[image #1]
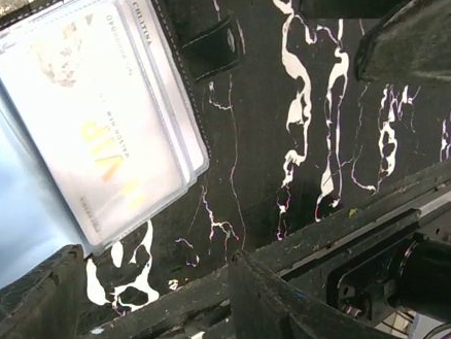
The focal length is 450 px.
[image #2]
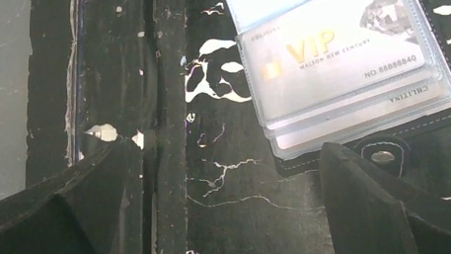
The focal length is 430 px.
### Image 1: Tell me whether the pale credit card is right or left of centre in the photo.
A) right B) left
B)

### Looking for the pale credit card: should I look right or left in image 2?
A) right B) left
A)

